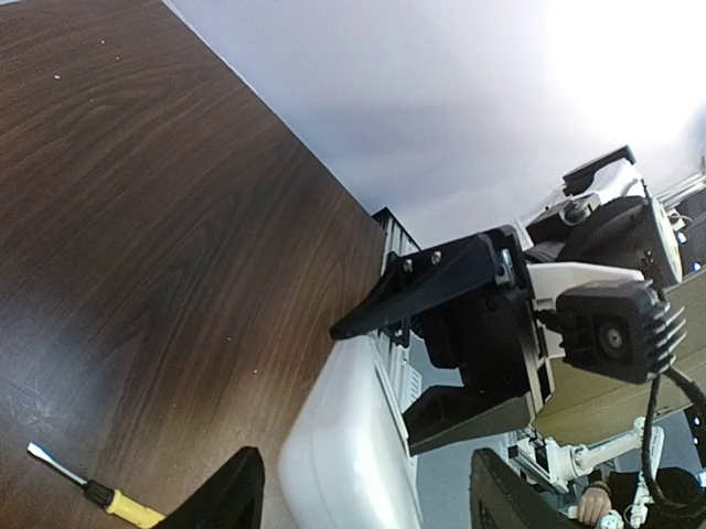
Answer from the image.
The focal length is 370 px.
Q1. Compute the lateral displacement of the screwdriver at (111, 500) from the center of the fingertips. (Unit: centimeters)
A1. left: 17.1 cm

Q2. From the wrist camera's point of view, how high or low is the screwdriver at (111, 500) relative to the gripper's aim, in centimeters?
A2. down: 12.6 cm

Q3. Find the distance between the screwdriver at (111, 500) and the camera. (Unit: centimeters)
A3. 17.9 cm

